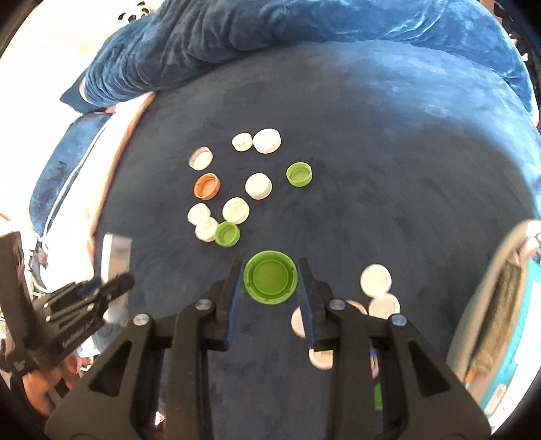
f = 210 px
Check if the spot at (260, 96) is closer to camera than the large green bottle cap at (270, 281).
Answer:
no
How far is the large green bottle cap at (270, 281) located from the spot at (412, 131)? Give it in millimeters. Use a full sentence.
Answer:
Between the large green bottle cap at (270, 281) and the spot at (412, 131), the distance is 271 millimeters.
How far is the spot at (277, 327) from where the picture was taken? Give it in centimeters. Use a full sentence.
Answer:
From where the picture was taken, the spot at (277, 327) is about 18.8 centimeters away.
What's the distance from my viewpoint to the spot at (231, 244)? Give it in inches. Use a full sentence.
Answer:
From the viewpoint of this photo, the spot at (231, 244) is 9.3 inches away.
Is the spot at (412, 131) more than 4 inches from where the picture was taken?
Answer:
yes
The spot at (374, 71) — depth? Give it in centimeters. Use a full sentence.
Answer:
Relative to the camera, the spot at (374, 71) sits at a depth of 28.0 centimeters.
